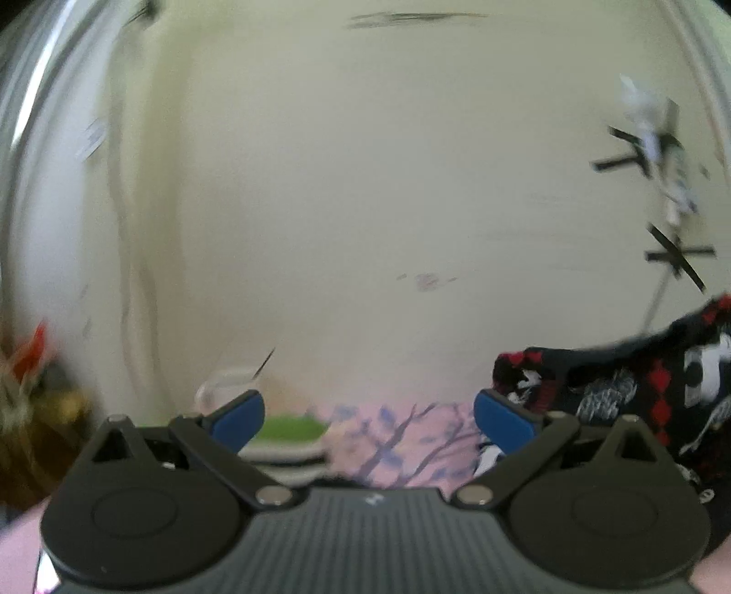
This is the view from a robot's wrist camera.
### depth of the spot at pixel (391, 552)
(A) 2.8 inches
(B) 1.8 inches
(C) 4.5 inches
(B) 1.8 inches

### Quick one: depth of the spot at pixel (278, 71)?
(A) 16.7 inches
(B) 30.1 inches
(A) 16.7 inches

### From this vantage point, how far off is the spot at pixel (192, 90)?
(A) 2.1 inches
(B) 8.7 inches
(C) 4.3 inches
(D) 17.5 inches
(D) 17.5 inches

### Find the depth of the spot at pixel (594, 520).
(A) 0.4 inches
(B) 0.2 inches
(C) 0.9 inches
(D) 1.8 inches
(D) 1.8 inches

